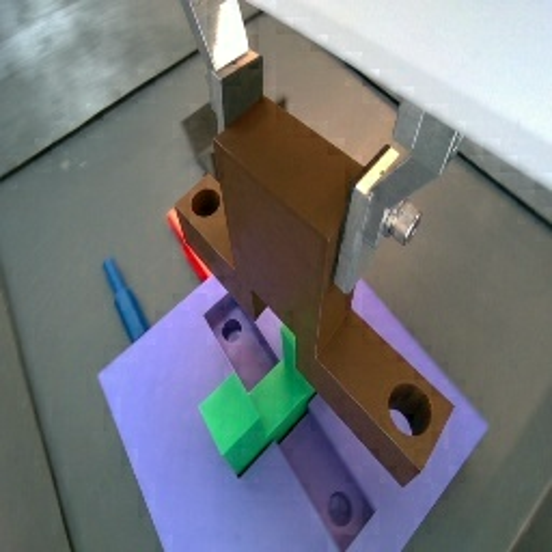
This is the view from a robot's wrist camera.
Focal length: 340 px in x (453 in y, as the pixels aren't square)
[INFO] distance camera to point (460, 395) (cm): 26.6
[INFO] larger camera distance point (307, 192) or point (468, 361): point (468, 361)
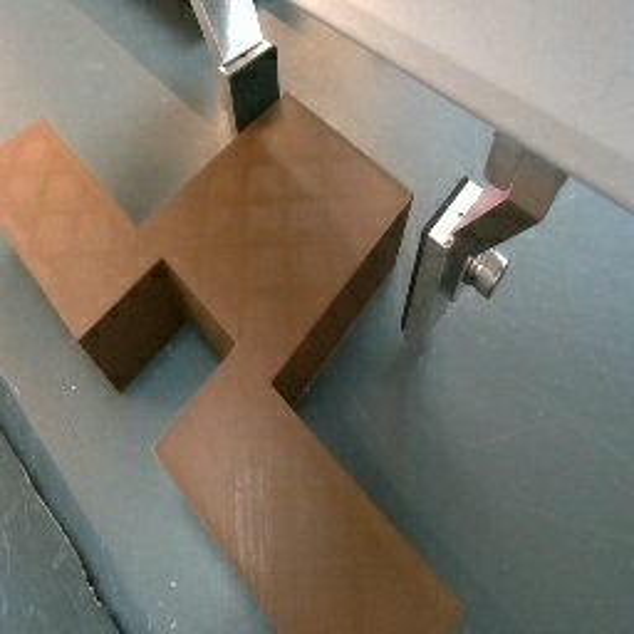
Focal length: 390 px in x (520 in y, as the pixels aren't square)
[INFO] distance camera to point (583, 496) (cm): 12.3
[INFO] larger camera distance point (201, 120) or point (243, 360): point (201, 120)
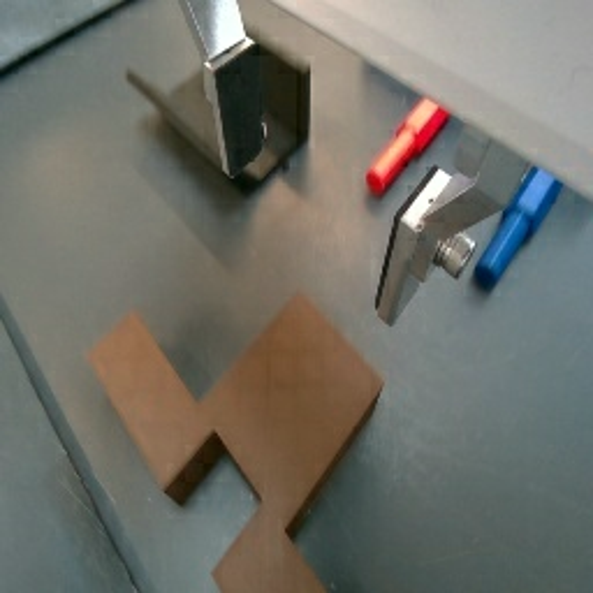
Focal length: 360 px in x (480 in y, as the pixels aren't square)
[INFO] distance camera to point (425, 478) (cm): 18.7
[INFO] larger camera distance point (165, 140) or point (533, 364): point (165, 140)
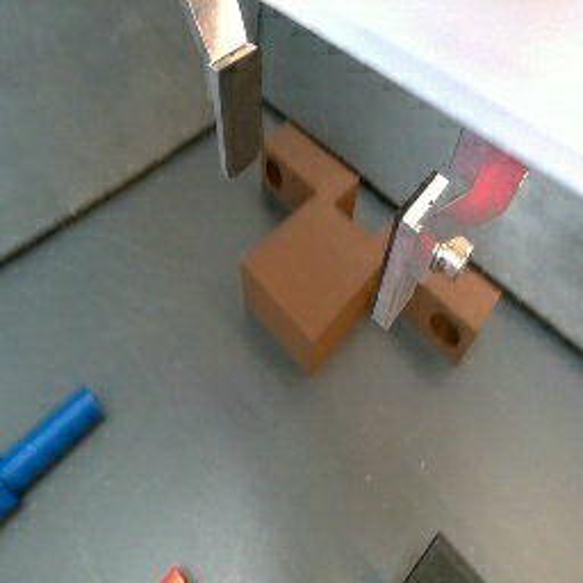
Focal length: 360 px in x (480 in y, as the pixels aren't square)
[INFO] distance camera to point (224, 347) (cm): 22.1
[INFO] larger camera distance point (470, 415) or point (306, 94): point (306, 94)
